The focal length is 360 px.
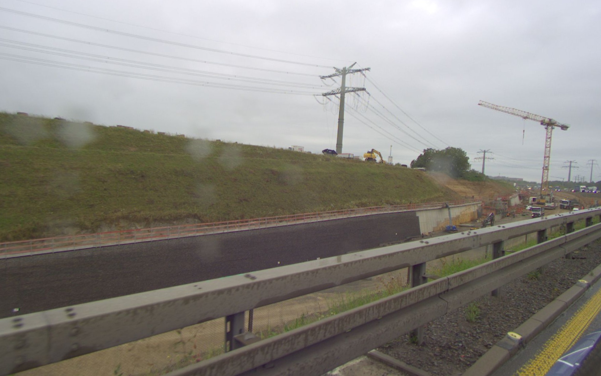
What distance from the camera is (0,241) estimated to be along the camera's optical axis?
1302 inches

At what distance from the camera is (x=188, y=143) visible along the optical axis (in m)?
65.9

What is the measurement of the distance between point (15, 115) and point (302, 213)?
45.1 metres

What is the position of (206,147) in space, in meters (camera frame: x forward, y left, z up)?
(67.31, 17.84, 7.40)

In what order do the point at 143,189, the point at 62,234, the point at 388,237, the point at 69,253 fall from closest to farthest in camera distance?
the point at 69,253 → the point at 62,234 → the point at 143,189 → the point at 388,237

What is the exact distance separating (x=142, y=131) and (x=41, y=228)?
30.0 meters

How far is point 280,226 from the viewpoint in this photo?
52057 mm

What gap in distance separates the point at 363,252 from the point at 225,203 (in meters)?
24.1

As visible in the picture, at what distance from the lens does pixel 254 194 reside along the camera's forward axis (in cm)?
5744

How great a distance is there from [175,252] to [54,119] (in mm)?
32597

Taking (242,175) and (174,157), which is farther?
(242,175)

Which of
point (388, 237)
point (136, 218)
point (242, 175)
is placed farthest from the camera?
point (388, 237)

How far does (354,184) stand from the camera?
7826 centimetres

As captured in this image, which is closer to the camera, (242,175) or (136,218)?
(136,218)

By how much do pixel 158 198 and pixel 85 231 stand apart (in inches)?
417

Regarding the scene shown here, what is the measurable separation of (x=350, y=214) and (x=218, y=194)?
75.9 ft

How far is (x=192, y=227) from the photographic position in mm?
42615

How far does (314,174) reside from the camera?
73.1 metres

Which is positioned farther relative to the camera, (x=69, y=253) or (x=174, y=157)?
(x=174, y=157)

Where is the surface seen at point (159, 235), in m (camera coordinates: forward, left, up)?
(39.97, 15.95, -5.21)

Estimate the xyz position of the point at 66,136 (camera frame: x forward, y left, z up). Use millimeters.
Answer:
(52259, 35296, 7467)

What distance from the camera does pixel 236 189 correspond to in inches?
2232

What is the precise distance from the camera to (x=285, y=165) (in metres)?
71.3
